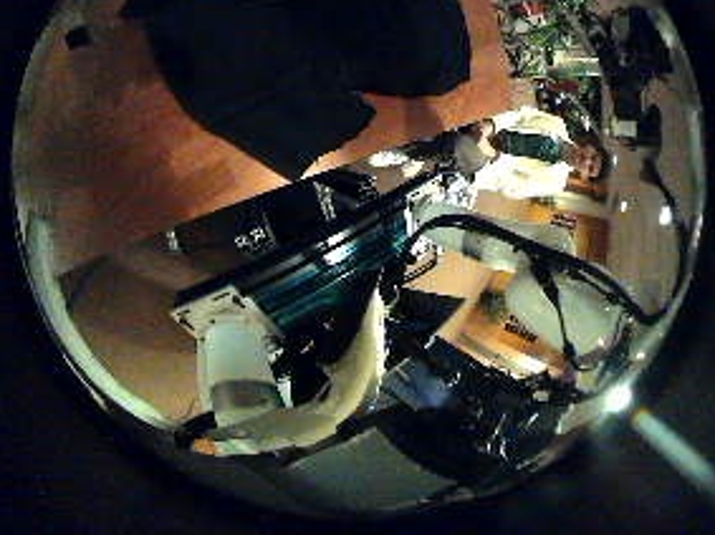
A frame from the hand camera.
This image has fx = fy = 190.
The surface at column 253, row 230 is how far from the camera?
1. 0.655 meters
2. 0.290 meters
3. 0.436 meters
2
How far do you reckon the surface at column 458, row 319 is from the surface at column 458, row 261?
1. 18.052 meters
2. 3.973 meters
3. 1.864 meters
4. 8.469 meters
3
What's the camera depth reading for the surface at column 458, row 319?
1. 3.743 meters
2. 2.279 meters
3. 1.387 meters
1
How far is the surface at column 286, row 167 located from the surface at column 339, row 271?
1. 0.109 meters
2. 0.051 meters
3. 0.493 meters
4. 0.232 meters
4
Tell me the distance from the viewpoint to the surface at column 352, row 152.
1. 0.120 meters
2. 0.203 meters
2
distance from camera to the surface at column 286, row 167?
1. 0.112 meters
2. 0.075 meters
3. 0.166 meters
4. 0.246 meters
3
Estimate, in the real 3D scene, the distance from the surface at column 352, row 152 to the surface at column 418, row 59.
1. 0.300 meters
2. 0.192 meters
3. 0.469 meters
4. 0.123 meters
2
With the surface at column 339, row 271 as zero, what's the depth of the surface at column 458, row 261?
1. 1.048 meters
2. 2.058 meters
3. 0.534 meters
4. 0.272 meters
2
